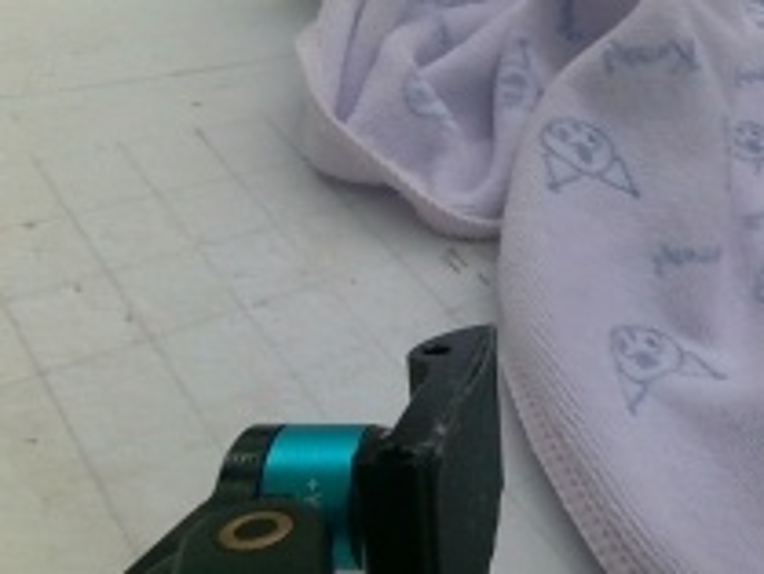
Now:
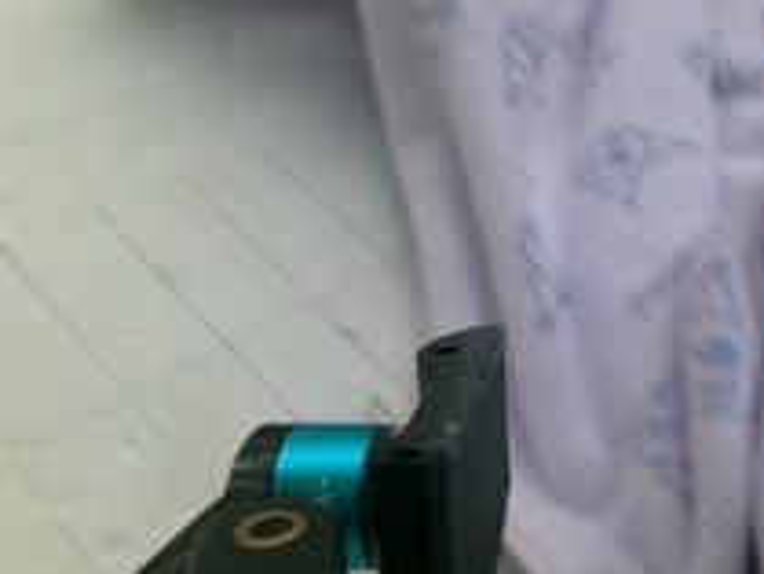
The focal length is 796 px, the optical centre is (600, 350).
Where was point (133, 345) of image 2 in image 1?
[283, 198]
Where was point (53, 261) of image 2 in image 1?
[231, 143]
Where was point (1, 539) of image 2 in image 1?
[188, 291]
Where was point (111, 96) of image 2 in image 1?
[277, 52]
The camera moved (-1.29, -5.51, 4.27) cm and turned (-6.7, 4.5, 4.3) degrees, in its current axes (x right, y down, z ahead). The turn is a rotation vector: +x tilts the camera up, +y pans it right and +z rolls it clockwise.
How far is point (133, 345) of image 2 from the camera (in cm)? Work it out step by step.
Same point in image 1: (283, 198)
Lens distortion: small
Corrected for the turn = (283, 198) rotated by (6.7, -4.5, -4.3) degrees = (183, 120)
Disparity in y = 120 − 345 = -225 px
Pixels from centre = 120 − 350 = -230 px
Depth = (focal length × move down − pixels from centre × move ahead) / disparity = (796 × (-5.51) − (-230) × 4.27) / (-225) = (-4385.96 − (-982.1)) / (-225) = -3403.86 / (-225) = 15.1 cm
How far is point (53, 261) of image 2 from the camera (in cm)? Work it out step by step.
Same point in image 1: (231, 143)
Lens distortion: small
Corrected for the turn = (231, 143) rotated by (6.7, -4.5, -4.3) degrees = (117, 62)
Disparity in y = 62 − 261 = -199 px
Pixels from centre = 62 − 350 = -288 px
Depth = (focal length × move down − pixels from centre × move ahead) / disparity = (796 × (-5.51) − (-288) × 4.27) / (-199) = (-4385.96 − (-1229.76)) / (-199) = -3156.2 / (-199) = 15.9 cm
